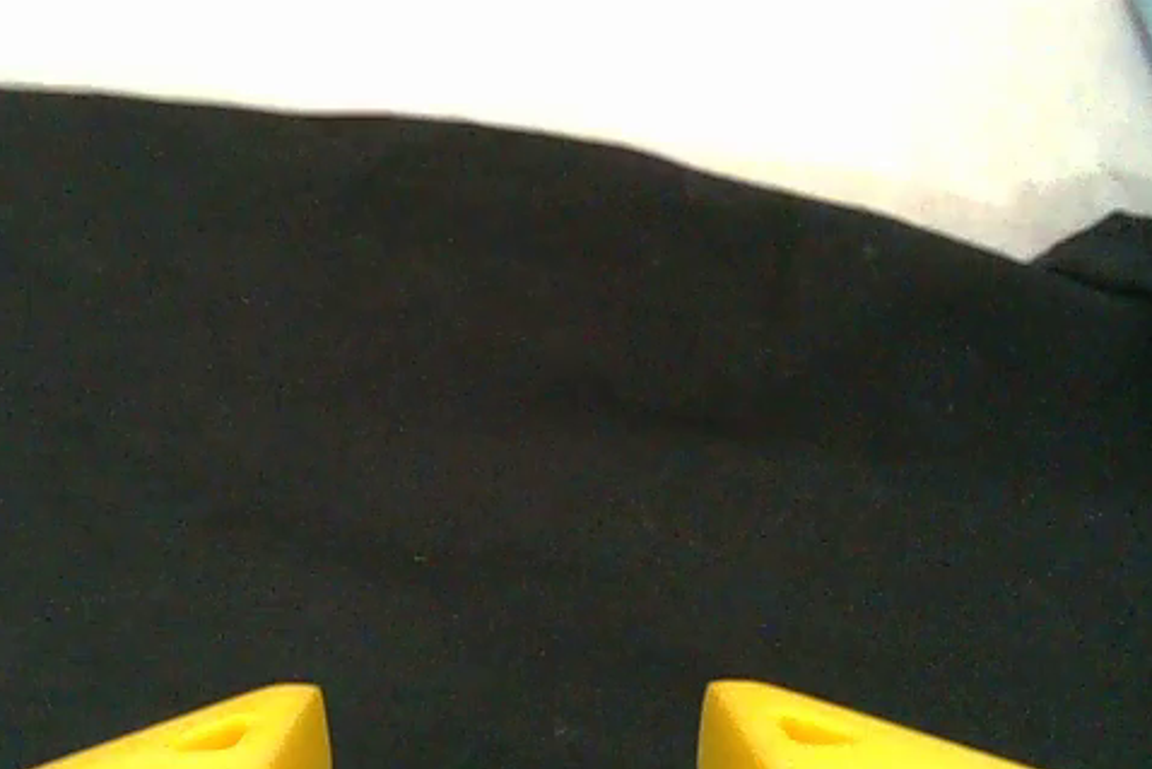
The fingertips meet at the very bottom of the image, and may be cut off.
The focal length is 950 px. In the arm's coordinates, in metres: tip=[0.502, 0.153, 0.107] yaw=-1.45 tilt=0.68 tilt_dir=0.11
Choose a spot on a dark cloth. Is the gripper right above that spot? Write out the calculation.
Dark cloth: pixel (150, 411)
Going straight down, the gripper lands at: (504, 667)
Gap right in the picture ≈ -0.069 m
Gap up in the picture ≈ 0.049 m
Picture right, in the arm's axes = (cos(yaw), sin(yaw)) = (cos(-1.45), sin(-1.45)) = (0.121, -0.993)
Picture up, in the arm's axes = (-sin(yaw), cos(yaw)) = (0.993, 0.121)
Move = gap right × picture right + gap up × picture up = -0.069 × (0.121, -0.993) + 0.049 × (0.993, 0.121) = (0.040, 0.074) m
New position = tip + move = (0.502, 0.153) + (0.040, 0.074) = (0.542, 0.227) m
Distance to move = √(0.040² + 0.074²) = 0.084 m
Lined up (within 0.02 m)? 0.084 ≥ 0.02, so no
